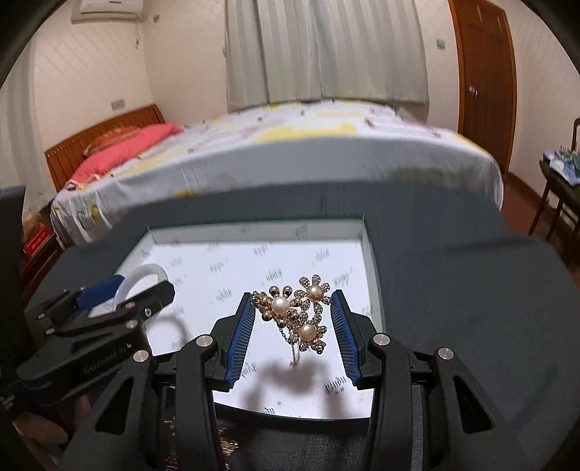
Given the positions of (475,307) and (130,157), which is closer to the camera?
(475,307)

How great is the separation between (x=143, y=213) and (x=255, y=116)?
0.939m

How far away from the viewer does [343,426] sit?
116 millimetres

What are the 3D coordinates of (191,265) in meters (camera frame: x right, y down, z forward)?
(-0.134, 0.029, 0.273)

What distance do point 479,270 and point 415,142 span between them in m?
0.323

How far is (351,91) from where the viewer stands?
1.380 meters

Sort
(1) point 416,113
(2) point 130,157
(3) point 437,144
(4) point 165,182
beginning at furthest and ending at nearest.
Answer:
(1) point 416,113 → (2) point 130,157 → (4) point 165,182 → (3) point 437,144

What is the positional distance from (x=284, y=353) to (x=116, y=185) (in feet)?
2.654

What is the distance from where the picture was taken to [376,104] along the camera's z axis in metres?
1.404

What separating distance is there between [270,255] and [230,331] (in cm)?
18.4

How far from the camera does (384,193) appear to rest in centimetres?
37.4

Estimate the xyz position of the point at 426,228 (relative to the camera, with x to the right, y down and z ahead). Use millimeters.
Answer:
(188, -21, 274)

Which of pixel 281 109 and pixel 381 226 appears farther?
pixel 281 109

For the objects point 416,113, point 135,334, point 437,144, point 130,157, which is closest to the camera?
point 135,334

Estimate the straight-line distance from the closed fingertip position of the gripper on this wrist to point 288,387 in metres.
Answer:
0.077

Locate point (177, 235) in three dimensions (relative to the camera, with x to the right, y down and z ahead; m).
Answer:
(-0.176, -0.012, 0.308)

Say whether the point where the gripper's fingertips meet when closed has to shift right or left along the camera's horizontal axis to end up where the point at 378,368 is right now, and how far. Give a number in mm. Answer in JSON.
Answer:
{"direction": "right", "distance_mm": 29}

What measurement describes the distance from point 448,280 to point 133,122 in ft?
7.650

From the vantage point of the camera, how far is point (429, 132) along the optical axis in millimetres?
484

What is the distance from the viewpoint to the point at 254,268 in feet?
0.837

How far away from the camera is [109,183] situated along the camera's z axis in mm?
603

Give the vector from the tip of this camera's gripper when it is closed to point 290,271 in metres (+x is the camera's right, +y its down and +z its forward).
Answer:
(-0.003, -0.006, 0.115)

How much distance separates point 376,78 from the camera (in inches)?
49.79

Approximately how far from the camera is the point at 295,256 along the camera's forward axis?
26.2cm

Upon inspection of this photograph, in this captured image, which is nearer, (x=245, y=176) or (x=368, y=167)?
(x=368, y=167)

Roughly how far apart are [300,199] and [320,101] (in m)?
1.543

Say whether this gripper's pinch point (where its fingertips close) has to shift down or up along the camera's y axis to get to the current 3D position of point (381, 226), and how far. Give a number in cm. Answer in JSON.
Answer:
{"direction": "up", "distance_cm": 6.0}
